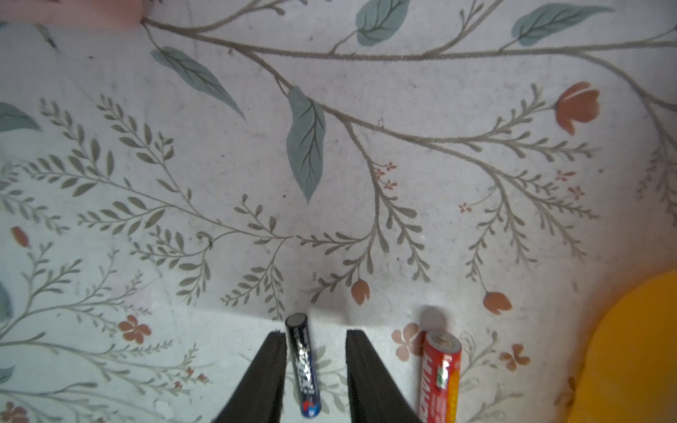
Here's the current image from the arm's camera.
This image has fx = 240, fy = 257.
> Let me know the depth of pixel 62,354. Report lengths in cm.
12.1 cm.
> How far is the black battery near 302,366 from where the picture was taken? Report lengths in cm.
7.5 cm.
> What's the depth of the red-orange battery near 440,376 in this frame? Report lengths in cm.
9.5 cm.
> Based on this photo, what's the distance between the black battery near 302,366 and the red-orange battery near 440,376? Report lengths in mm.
60 mm.
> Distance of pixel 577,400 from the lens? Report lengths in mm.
104 mm.
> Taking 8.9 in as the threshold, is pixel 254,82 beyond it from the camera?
No.
